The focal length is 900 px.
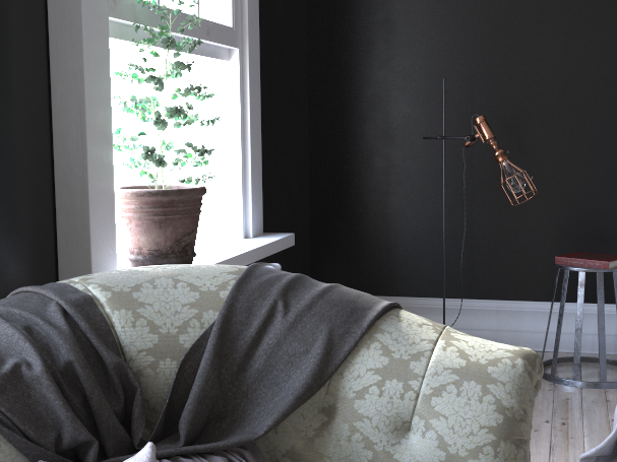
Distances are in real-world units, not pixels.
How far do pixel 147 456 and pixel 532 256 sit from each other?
4.62 m

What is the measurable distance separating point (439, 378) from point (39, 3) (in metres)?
1.95

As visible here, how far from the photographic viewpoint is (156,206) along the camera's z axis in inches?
138

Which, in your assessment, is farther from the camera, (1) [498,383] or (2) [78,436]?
(1) [498,383]

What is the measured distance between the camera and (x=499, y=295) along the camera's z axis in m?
6.03

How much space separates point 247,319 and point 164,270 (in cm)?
26

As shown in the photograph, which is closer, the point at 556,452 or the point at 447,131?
the point at 556,452

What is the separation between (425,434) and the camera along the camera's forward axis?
2.04 meters

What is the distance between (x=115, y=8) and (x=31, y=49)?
446 mm

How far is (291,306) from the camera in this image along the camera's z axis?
85.7 inches

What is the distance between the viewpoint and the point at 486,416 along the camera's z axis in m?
2.01

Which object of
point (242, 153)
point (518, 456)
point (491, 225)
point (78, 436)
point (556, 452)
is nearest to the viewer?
point (78, 436)

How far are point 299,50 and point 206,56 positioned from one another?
5.79 ft

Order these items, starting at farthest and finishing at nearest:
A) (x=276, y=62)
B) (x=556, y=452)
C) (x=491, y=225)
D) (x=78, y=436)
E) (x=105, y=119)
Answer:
(x=491, y=225) → (x=276, y=62) → (x=556, y=452) → (x=105, y=119) → (x=78, y=436)

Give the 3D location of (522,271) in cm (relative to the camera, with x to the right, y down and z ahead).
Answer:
(143, 27, 597)

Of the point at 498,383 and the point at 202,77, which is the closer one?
the point at 498,383

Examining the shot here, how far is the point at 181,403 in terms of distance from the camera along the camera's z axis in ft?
6.75

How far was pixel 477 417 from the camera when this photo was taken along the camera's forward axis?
2010mm

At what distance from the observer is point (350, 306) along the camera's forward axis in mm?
2201

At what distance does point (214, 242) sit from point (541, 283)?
2.43 meters

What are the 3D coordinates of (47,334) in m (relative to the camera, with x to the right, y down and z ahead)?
(-0.56, 0.22, 1.94)

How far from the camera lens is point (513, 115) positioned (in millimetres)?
5877

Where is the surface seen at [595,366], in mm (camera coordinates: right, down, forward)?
(1781, 840, 5552)
